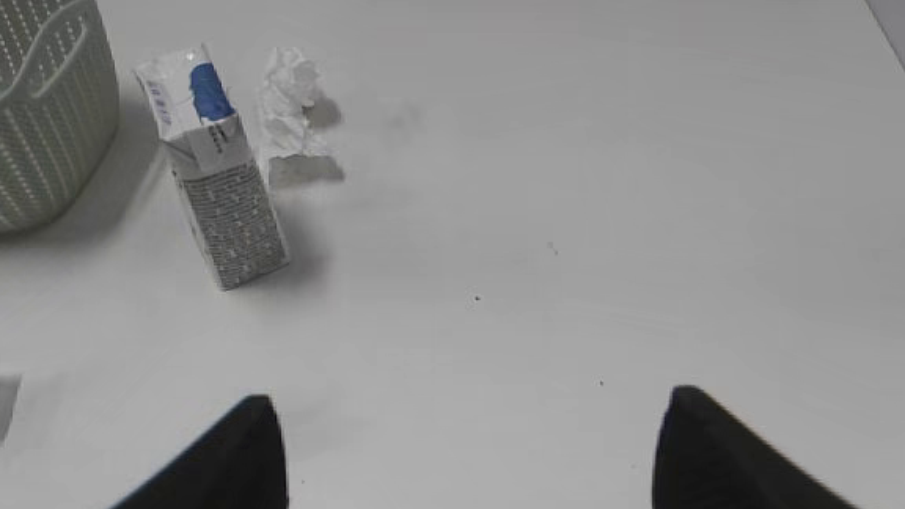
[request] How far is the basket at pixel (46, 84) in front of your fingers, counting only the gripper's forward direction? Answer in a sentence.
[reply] Along the tool axis, the basket at pixel (46, 84) sits beyond the tool tip by 30.3 centimeters.
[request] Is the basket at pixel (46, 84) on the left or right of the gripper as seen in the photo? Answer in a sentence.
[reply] With the gripper as reference, the basket at pixel (46, 84) sits to the left.
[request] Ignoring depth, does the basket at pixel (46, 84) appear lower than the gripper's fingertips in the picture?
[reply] No.
